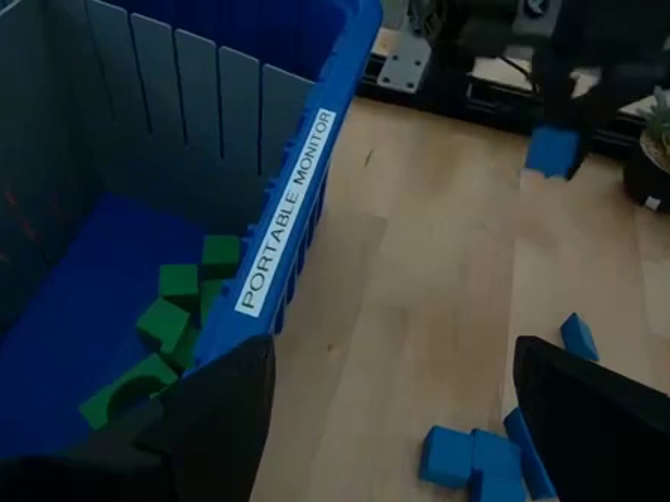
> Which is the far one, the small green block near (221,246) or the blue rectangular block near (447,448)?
The small green block, by depth.
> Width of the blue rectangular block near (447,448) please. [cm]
3.2 cm or so.
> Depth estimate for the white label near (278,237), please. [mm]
Roughly 207 mm from the viewpoint.
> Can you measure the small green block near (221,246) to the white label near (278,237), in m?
Close to 0.220 m.
